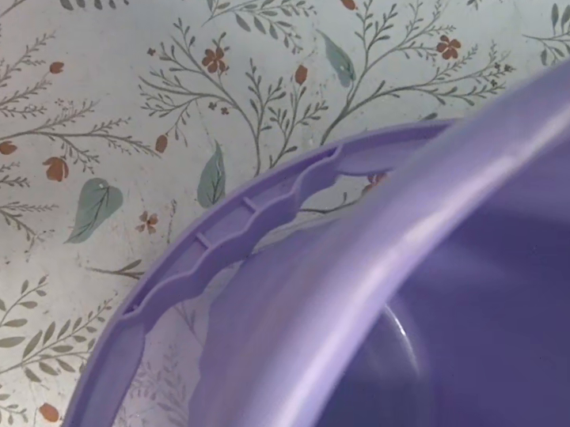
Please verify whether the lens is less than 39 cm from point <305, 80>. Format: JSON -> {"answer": true}
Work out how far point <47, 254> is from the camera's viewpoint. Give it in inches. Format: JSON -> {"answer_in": 9.0}
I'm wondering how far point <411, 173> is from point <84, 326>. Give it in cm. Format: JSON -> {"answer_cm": 19.8}
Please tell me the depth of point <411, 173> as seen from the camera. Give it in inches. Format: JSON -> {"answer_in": 2.9}
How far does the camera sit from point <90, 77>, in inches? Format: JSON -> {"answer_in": 9.7}
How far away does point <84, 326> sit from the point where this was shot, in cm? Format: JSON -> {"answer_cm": 23.1}
